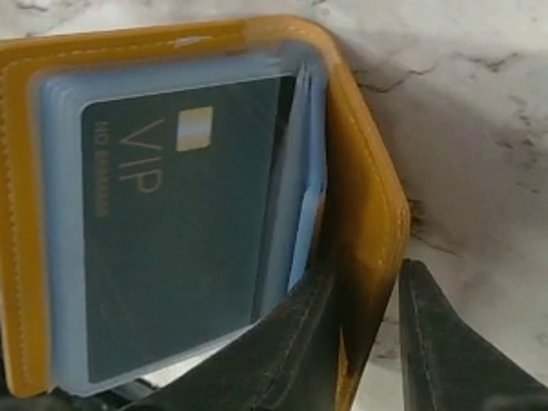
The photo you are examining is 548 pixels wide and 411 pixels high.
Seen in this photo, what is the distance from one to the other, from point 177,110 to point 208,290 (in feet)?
0.173

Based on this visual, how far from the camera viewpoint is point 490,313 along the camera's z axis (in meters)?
0.180

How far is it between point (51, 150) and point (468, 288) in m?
0.104

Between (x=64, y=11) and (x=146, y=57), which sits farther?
(x=64, y=11)

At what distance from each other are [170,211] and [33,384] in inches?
2.33

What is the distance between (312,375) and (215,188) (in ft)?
0.248

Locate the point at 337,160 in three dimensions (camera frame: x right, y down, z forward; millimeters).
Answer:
(15, -10, 167)

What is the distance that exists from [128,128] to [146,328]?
0.186 feet

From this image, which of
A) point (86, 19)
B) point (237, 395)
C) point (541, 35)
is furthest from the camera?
point (86, 19)

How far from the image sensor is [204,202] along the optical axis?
174 mm

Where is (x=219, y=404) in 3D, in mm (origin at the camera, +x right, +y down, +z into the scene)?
(-6, 22, 80)

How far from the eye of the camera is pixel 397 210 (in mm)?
140

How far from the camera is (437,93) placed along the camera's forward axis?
165 mm

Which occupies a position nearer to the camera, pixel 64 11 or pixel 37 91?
pixel 37 91

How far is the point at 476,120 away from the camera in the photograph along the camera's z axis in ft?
0.527

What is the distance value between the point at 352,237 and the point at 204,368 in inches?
2.83

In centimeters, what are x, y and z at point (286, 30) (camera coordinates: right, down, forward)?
(0.3, -4.4, 17.8)

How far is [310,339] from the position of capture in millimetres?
104

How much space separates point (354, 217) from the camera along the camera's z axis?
15.8 centimetres

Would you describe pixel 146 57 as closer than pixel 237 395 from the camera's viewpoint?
No

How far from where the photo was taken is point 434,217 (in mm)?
180

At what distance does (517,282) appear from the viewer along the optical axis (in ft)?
0.558

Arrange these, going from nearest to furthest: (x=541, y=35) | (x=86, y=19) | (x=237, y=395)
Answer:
1. (x=237, y=395)
2. (x=541, y=35)
3. (x=86, y=19)
